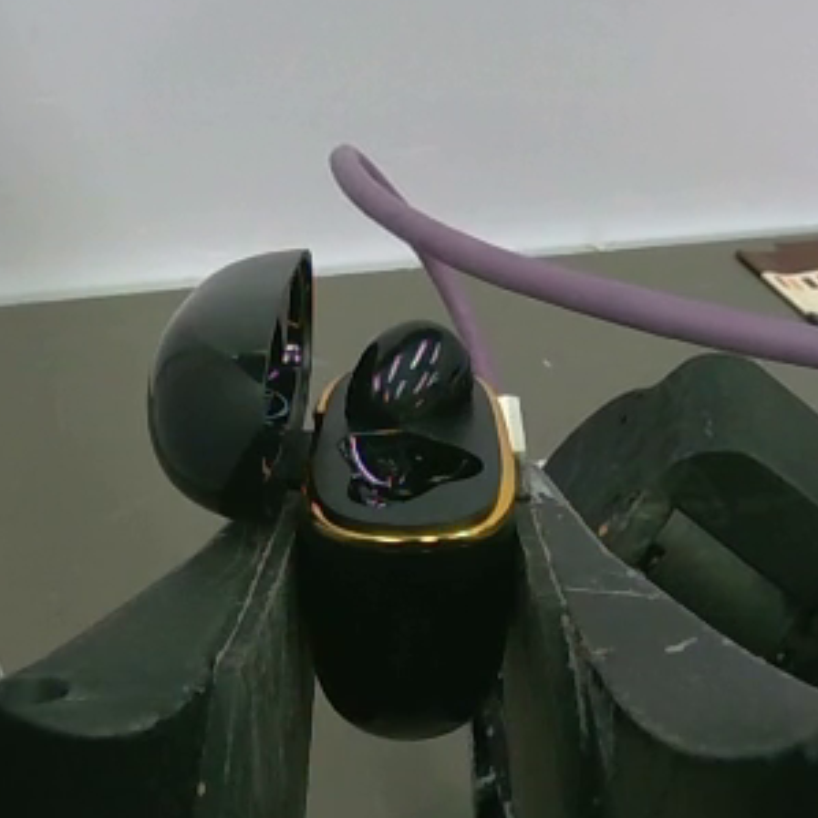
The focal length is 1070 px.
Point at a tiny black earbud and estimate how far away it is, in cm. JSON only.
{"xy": [417, 370], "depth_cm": 13.2}
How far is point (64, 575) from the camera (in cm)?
48.5
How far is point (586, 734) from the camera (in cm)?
7.2
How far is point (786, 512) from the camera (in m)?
0.200
